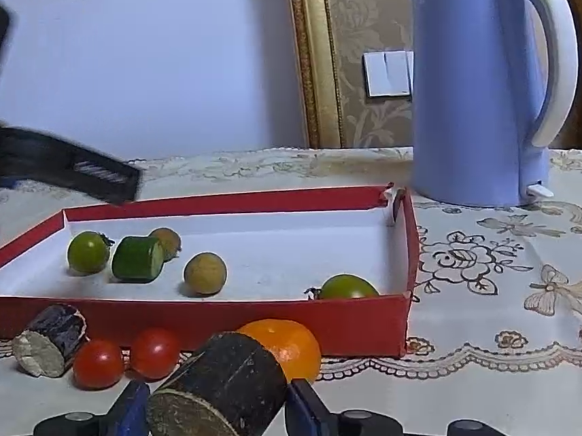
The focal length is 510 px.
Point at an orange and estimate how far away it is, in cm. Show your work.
Position in the image: (289, 340)
Edge pixels: (262, 320), (318, 374)
Size in pixels = sqrt((318 - 262)^2 + (374 - 320)^2) = 78 px
Physical size ≈ 3.6 cm
Depth = focal length * physical size / size in pixels = 510 * 3.6 / 78 = 23.5 cm
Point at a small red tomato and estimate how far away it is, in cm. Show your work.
Position in the image: (100, 362)
Edge pixels: (98, 339), (98, 388)
Size in pixels = 388 - 339 = 49 px
Physical size ≈ 2.6 cm
Depth = focal length * physical size / size in pixels = 510 * 2.6 / 49 = 27.1 cm
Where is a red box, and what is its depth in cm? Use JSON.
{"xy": [277, 242], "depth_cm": 40.6}
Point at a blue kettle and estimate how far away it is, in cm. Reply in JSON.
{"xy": [485, 119], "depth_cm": 40.1}
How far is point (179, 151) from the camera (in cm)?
112.1
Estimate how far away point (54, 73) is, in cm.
107.9
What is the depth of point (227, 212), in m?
0.440
